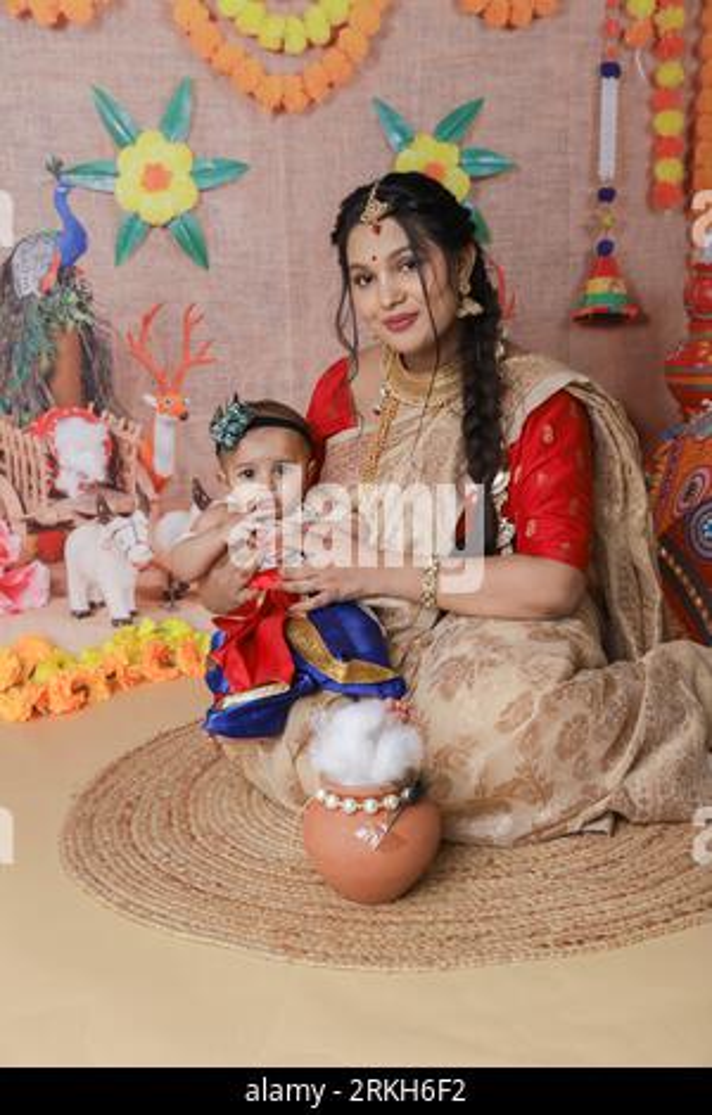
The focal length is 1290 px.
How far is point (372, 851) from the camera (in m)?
2.264
